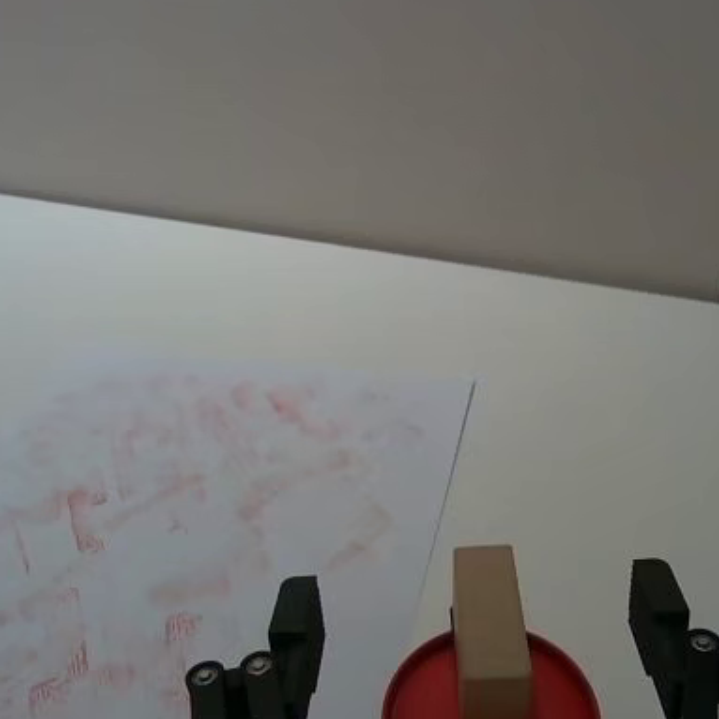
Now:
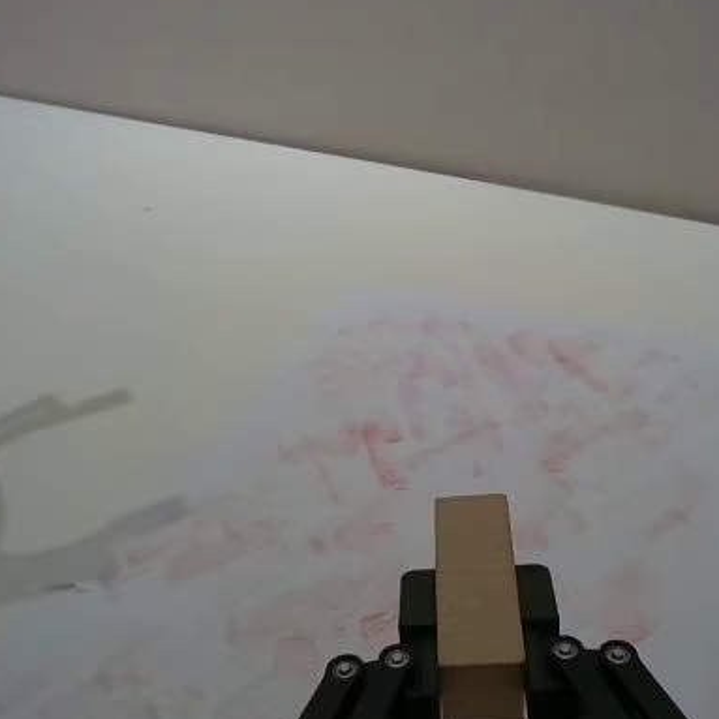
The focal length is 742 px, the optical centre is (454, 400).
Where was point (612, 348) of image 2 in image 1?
[328, 392]
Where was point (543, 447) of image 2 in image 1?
[245, 495]
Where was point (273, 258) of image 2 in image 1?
[4, 324]
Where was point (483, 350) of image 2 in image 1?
[204, 404]
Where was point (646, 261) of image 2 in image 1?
[376, 304]
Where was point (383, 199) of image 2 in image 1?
[132, 256]
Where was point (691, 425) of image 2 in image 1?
[387, 460]
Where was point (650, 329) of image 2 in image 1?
[366, 370]
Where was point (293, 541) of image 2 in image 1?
out of view
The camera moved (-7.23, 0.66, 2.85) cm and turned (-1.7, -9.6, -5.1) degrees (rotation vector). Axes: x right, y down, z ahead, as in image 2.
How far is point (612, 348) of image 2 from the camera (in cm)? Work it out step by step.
In image 1: (328, 392)
Lens distortion: small
Corrected for the turn = (328, 392) rotated by (1.7, 9.6, 5.1) degrees = (455, 365)
Disparity in x = 455 − 612 = -157 px
Pixels from centre = 455 − 454 = 1 px
Depth = (focal length × move right − pixels from centre × move ahead) ÷ disparity = (742 × (-7.23) − 1 × 2.85) ÷ (-157) = (-5364.66 − 2.85) ÷ (-157) = -5367.51 ÷ (-157) = 34.2 cm
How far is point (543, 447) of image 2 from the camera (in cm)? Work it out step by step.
In image 1: (245, 495)
Lens distortion: small
Corrected for the turn = (245, 495) rotated by (1.7, 9.6, 5.1) degrees = (368, 457)
Disparity in x = 368 − 543 = -175 px
Pixels from centre = 368 − 454 = -86 px
Depth = (focal length × move right − pixels from centre × move ahead) ÷ disparity = (742 × (-7.23) − (-86) × 2.85) ÷ (-175) = (-5364.66 − (-245.1)) ÷ (-175) = -5119.56 ÷ (-175) = 29.3 cm
